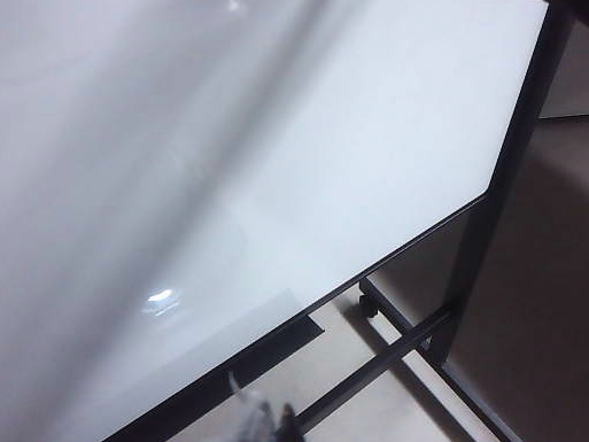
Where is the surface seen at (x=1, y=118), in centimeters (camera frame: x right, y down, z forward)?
(-14.9, -5.2, 27.5)

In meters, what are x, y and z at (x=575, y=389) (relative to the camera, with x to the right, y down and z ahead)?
(0.664, 0.399, 1.207)

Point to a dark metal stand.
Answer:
(428,341)

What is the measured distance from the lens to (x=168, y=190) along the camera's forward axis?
0.37 m

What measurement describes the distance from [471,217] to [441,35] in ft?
1.38

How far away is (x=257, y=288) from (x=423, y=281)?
1.00 m

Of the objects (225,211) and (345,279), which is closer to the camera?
(225,211)

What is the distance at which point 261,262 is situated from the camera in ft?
1.62

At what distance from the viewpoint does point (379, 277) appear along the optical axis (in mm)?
1452

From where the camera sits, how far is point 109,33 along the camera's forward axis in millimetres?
278

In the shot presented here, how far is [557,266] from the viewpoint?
56.21 inches

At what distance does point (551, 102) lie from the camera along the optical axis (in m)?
1.74

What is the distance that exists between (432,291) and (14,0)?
1306mm

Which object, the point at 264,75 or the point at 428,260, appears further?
the point at 428,260

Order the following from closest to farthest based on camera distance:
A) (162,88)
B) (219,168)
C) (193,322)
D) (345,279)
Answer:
1. (162,88)
2. (219,168)
3. (193,322)
4. (345,279)

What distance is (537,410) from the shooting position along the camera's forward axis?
1183 millimetres

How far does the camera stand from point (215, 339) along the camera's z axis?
53.3 cm

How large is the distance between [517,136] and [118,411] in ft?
1.78
